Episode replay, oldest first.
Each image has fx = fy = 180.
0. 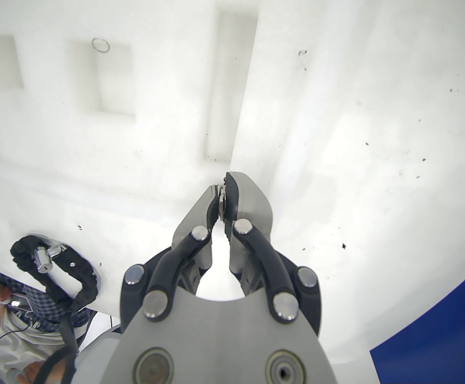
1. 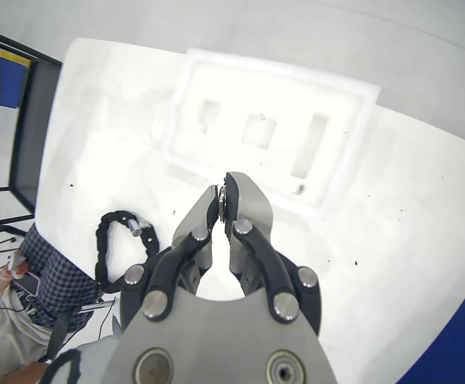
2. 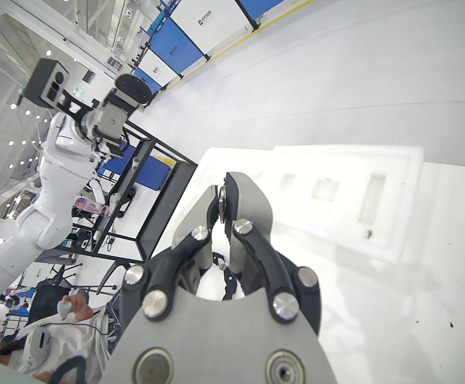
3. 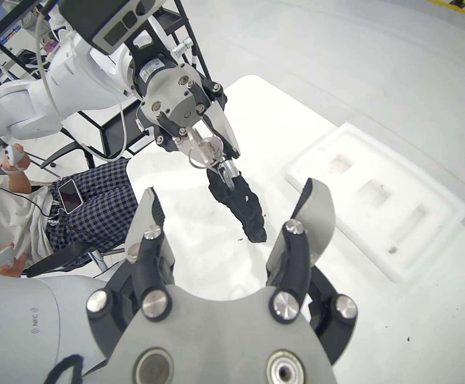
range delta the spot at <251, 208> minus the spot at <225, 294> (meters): -0.20
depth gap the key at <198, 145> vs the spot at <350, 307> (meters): 0.09
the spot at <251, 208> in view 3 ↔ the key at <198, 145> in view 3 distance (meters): 0.09
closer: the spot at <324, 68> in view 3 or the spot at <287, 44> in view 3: spot at <324, 68> in view 3
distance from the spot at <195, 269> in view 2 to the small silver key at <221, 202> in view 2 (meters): 0.04
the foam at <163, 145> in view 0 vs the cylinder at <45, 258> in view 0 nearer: foam
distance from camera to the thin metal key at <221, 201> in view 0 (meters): 0.12
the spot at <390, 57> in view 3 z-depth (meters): 1.20
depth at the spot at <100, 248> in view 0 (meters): 0.27
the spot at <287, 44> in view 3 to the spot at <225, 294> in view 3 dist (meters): 2.05
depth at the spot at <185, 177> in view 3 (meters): 0.55
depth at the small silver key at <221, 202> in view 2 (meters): 0.11
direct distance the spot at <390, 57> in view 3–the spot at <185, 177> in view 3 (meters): 1.83
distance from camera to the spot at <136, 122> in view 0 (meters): 0.14
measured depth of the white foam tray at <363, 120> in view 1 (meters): 0.24
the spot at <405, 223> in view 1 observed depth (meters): 0.26
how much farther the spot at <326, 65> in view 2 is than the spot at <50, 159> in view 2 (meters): 0.99
